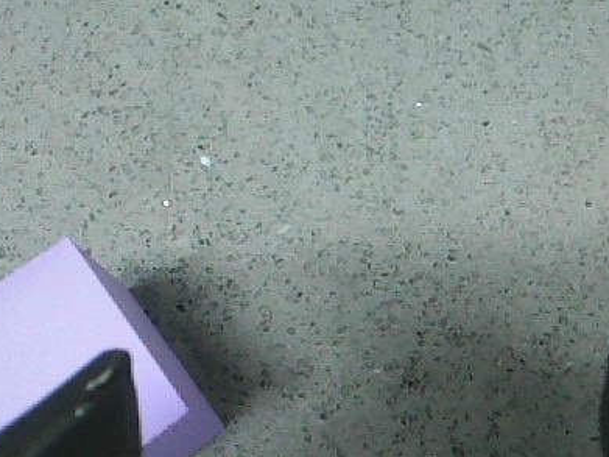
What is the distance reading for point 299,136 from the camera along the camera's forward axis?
291 millimetres

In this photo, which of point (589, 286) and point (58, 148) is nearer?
point (589, 286)

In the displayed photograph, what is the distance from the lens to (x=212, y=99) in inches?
11.71

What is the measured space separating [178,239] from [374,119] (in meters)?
0.09

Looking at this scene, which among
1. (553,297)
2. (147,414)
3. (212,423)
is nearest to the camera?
(147,414)

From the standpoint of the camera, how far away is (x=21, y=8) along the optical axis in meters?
0.31

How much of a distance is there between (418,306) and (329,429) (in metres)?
0.05

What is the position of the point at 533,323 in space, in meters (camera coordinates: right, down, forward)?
(0.080, 0.033, 0.265)

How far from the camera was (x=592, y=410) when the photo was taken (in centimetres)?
25.5

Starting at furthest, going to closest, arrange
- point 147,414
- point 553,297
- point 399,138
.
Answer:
1. point 399,138
2. point 553,297
3. point 147,414

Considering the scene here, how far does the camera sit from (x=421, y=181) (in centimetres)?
28.3

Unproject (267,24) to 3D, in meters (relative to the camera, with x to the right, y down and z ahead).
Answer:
(-0.015, -0.082, 0.307)

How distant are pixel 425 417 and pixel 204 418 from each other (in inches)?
2.95

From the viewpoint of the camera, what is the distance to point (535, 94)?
0.957 ft

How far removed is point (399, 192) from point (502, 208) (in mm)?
38

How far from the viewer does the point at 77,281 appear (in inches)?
8.44

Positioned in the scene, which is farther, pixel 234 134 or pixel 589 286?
pixel 234 134

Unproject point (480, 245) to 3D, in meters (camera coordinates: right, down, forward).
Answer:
(0.064, 0.006, 0.274)

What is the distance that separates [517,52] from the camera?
0.30m

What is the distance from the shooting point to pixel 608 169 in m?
0.28

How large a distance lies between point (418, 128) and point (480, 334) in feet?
0.27

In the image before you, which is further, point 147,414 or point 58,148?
point 58,148
